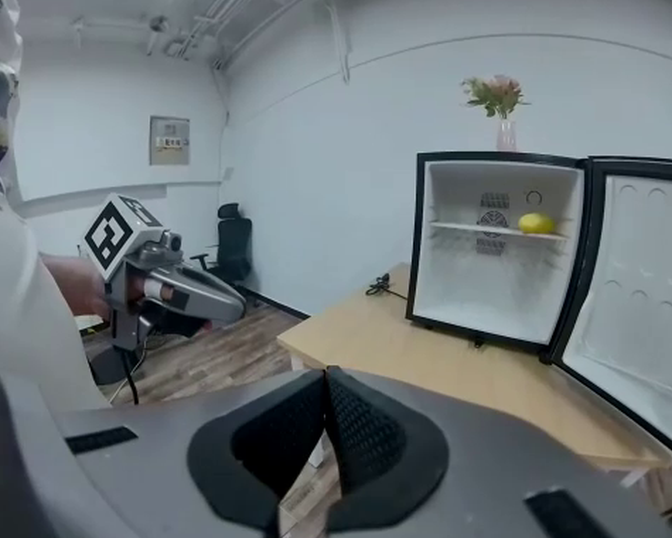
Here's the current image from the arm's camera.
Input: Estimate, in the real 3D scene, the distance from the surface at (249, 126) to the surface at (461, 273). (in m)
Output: 2.371 metres
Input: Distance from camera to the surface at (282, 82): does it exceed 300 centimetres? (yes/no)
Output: no
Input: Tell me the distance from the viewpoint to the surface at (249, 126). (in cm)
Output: 190.1 centimetres
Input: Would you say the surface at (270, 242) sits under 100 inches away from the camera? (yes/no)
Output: yes
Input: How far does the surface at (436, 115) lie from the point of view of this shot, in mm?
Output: 981 millimetres
